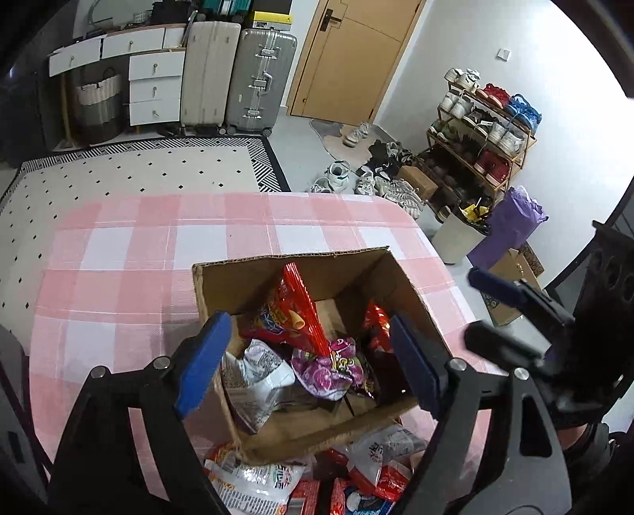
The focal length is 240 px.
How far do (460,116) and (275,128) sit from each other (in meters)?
1.742

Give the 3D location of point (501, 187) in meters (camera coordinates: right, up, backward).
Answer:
(1.567, 0.553, -1.480)

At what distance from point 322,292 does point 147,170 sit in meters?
1.517

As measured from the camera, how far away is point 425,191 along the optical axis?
5.948 ft

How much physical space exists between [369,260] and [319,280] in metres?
0.072

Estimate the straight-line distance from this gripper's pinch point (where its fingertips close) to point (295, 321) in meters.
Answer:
0.120

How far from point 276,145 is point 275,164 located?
331 millimetres

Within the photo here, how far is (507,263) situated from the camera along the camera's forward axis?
134.2 centimetres

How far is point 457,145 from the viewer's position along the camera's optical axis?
5.864 ft

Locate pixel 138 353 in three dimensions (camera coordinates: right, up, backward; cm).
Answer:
(-22.6, -13.1, -25.3)

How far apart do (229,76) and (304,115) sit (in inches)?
50.07

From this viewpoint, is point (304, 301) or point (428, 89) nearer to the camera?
point (304, 301)

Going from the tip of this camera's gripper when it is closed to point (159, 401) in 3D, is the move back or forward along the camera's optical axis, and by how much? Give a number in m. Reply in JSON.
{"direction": "back", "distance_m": 0.071}

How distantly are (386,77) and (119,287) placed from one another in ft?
10.684

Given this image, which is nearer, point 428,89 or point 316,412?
point 316,412

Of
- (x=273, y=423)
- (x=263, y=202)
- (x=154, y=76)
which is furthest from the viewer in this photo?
(x=154, y=76)

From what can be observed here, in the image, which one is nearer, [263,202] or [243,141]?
[263,202]

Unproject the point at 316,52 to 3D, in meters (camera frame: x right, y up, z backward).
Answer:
(0.088, 2.142, -1.929)

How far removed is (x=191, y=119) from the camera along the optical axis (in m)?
1.636

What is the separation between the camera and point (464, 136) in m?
1.712

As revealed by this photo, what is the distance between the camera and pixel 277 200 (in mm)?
519

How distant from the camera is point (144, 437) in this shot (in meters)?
0.180

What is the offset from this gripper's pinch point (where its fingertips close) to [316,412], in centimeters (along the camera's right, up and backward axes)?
(1.1, -16.1, -13.1)

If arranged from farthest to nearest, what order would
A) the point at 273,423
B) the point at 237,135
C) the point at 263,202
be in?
1. the point at 237,135
2. the point at 263,202
3. the point at 273,423

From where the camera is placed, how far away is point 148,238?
36.5 centimetres

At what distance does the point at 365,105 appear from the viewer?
8.550 ft

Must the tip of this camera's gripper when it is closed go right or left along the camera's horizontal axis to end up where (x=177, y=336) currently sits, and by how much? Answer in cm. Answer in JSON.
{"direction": "left", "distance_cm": 17.5}
